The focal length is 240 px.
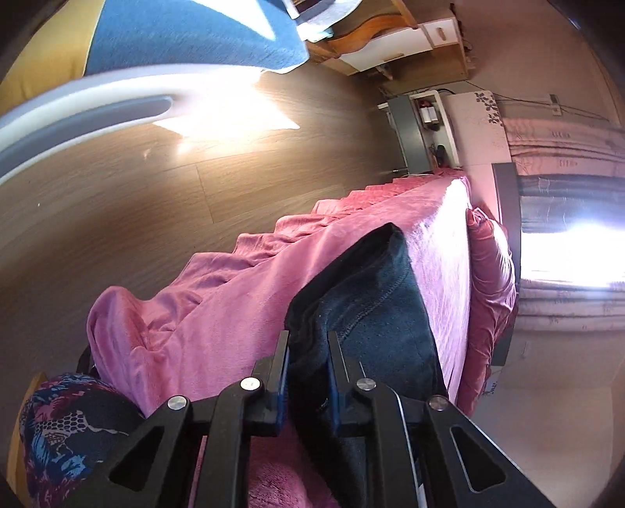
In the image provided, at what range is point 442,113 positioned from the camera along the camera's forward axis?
1.105m

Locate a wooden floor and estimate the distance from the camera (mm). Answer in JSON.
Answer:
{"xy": [116, 203], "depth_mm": 372}

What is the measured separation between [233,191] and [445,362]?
67.9 centimetres

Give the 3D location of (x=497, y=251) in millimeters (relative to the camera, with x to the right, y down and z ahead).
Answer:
(926, -103, 889)

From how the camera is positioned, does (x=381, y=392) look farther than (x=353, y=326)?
No

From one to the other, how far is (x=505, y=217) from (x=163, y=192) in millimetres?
1970

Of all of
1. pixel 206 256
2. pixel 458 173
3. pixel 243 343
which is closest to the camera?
pixel 243 343

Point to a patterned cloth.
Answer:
(66, 421)

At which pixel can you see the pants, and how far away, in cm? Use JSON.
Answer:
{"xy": [374, 305], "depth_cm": 18.5}

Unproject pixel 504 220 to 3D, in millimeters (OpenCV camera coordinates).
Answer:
(1451, -386, 1286)

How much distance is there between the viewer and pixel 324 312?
0.524ft

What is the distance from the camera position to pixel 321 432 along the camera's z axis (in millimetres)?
114

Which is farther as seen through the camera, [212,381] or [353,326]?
[353,326]

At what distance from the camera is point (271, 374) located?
0.088 m

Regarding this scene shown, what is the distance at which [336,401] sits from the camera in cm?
7.3

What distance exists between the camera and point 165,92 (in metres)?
0.255

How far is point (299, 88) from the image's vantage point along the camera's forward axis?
0.761m

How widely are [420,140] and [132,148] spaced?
148.1 cm

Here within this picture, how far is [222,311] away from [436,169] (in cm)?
154.2

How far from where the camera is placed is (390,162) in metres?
1.349
